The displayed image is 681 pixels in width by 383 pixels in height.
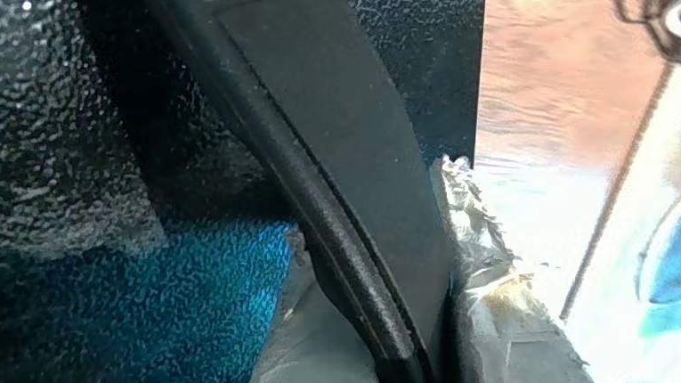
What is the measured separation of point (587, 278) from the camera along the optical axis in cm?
75.5

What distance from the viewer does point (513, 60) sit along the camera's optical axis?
0.58 metres

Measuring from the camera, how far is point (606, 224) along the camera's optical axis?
0.74m

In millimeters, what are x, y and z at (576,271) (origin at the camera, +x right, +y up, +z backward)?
(317, -107, -758)

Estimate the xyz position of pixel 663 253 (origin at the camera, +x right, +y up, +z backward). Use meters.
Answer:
(0.477, -0.091, -0.829)

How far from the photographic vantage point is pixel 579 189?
72.5 cm

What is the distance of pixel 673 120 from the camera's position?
71.6 cm

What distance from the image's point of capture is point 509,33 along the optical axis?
0.56m

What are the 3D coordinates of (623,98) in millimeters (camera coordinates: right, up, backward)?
(344, 113, -690)

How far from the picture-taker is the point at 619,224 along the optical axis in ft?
2.43

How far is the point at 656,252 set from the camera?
0.82m

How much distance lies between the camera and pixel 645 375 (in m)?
0.99
